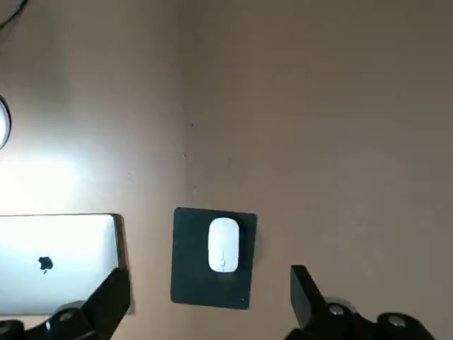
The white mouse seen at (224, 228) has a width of 5.9 cm.
